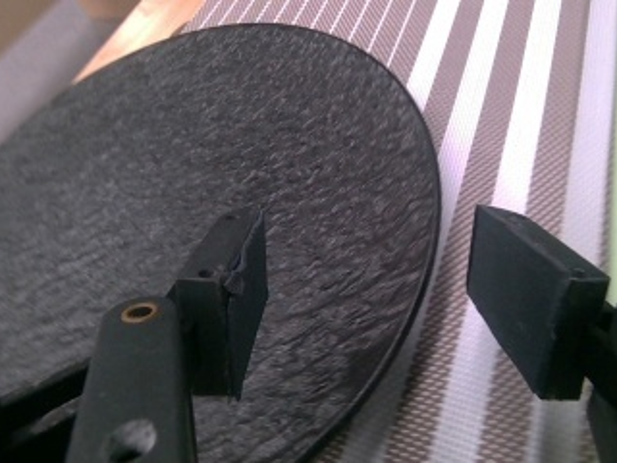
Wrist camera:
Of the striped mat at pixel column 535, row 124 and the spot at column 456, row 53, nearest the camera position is the striped mat at pixel column 535, row 124.
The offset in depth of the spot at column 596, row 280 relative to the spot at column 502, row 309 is -0.8 in.
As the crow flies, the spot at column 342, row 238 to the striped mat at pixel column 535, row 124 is 3.4 in.
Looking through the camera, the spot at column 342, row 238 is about 5.4 in away.
